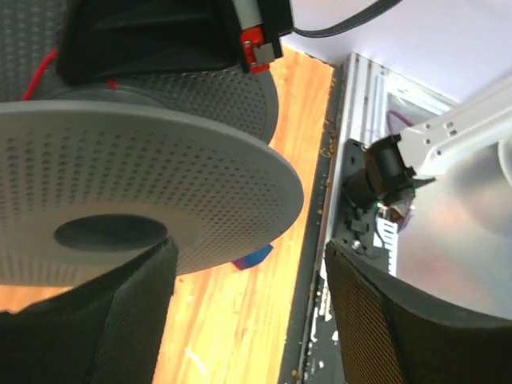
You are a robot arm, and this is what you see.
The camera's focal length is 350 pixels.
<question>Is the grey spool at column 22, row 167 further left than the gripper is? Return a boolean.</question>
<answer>true</answer>
